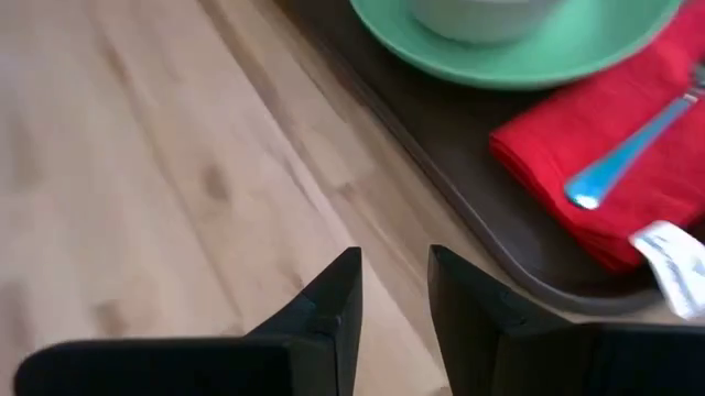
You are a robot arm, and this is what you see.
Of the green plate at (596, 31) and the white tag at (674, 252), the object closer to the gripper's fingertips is the white tag.
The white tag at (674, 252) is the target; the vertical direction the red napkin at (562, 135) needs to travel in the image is down.
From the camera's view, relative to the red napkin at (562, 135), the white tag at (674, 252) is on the right.
